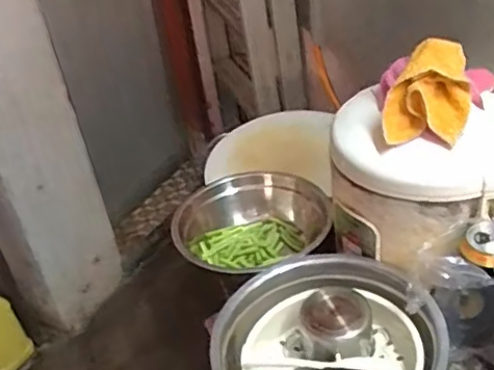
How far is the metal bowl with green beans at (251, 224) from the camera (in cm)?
89.3
